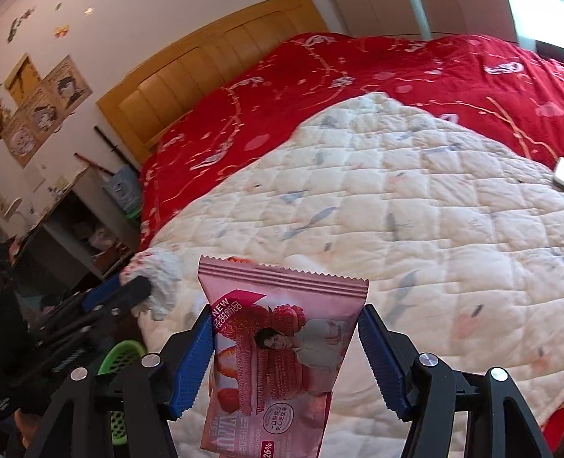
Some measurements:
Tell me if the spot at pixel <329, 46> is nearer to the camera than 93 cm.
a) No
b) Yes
a)
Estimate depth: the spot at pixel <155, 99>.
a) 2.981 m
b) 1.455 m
b)
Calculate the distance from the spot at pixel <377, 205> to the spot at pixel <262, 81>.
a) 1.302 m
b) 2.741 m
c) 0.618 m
a)
